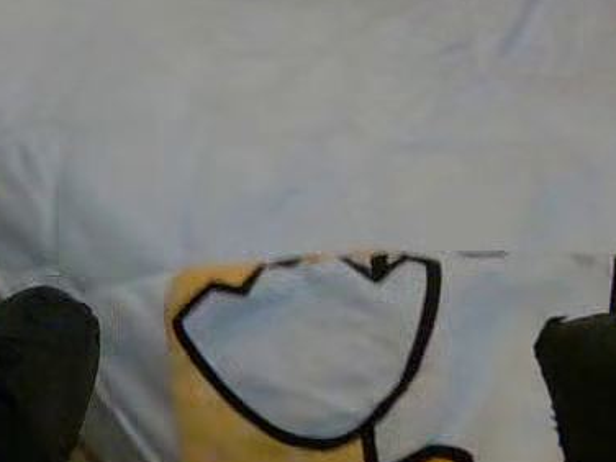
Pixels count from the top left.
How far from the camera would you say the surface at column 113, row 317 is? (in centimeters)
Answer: 33 centimeters
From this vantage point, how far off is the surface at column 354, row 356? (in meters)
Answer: 0.25 meters
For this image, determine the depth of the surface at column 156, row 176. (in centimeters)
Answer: 38 centimeters
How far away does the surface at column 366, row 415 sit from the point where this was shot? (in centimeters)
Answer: 24 centimeters
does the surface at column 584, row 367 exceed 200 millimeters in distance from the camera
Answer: nope
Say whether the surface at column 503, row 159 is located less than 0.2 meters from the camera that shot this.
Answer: nope
